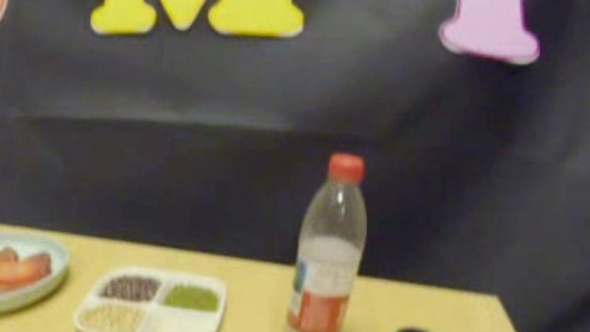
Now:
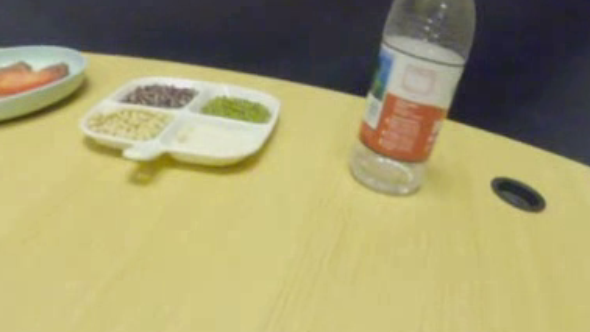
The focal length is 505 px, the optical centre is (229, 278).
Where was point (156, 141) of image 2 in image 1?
out of view
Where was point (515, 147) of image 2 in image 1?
[418, 291]
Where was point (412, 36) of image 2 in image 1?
[322, 235]
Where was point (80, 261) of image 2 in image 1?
out of view
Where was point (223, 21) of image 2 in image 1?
[171, 198]
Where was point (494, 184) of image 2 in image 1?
out of view
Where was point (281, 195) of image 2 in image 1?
out of view
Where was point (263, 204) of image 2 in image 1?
out of view
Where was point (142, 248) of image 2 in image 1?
out of view
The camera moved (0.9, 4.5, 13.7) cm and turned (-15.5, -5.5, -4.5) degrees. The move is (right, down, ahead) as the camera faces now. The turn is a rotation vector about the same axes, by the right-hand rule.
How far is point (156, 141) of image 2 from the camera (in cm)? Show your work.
Same point in image 1: out of view, so can't triangulate
Depth by eye: about 38.5 cm
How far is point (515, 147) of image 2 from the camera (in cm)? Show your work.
Same point in image 1: (418, 291)
Lens distortion: too large to triangulate
Depth by eye: about 49.8 cm
